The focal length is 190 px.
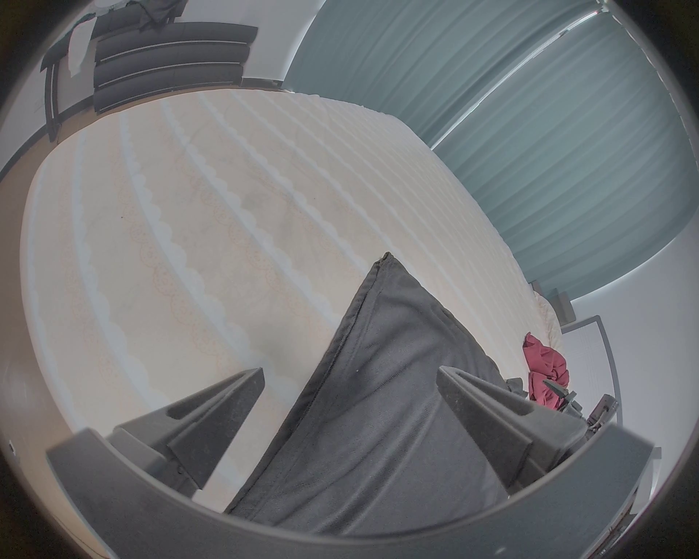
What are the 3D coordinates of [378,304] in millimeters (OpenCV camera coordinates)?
(32, 28, 205)

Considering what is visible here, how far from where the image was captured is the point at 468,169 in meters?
1.099

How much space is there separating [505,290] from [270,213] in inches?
29.27

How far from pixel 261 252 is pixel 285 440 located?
0.161m

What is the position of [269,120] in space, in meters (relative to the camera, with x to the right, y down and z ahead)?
(-0.147, -0.295, 0.269)

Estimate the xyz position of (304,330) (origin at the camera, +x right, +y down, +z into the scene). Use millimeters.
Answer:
(-39, 45, 160)

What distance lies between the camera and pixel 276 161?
231 millimetres

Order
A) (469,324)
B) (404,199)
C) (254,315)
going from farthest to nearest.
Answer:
1. (404,199)
2. (469,324)
3. (254,315)

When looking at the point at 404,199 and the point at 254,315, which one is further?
the point at 404,199

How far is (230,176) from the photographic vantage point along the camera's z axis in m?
0.182

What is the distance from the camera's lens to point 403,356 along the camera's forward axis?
0.643 feet

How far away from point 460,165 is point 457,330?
1392 millimetres

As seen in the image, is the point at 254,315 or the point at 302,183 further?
the point at 302,183

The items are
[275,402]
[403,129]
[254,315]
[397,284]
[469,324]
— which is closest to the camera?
[275,402]

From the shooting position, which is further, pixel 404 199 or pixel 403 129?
pixel 403 129

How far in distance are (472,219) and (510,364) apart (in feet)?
1.792

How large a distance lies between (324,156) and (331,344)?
0.306 metres

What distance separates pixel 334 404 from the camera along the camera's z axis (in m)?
0.139

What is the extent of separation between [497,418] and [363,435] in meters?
0.140

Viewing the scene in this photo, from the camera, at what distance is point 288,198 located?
213mm

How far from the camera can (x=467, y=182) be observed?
1154 mm

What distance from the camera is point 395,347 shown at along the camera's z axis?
0.195m

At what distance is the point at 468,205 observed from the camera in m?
0.752
